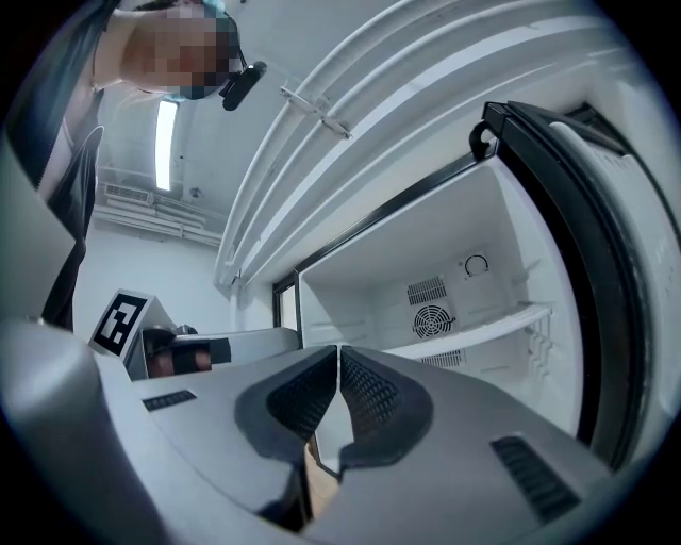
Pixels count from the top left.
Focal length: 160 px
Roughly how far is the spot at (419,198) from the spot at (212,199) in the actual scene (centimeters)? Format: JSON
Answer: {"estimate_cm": 332.8}
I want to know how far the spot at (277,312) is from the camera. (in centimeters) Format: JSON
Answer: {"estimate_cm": 202.7}
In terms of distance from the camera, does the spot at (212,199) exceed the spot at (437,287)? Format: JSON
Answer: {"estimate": true}
